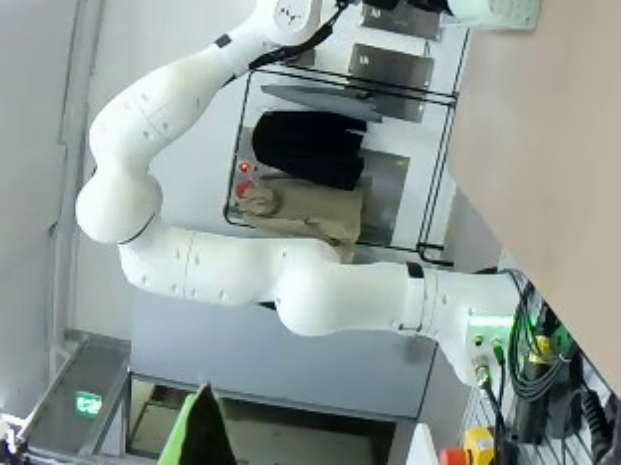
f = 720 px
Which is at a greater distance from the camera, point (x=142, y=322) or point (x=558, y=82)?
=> point (x=142, y=322)
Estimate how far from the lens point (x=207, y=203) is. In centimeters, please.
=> 445
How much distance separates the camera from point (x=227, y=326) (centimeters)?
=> 422
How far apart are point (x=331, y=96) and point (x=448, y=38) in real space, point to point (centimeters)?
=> 79
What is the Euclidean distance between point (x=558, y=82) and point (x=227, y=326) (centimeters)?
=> 364
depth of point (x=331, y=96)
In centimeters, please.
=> 424
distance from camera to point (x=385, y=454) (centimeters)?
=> 545
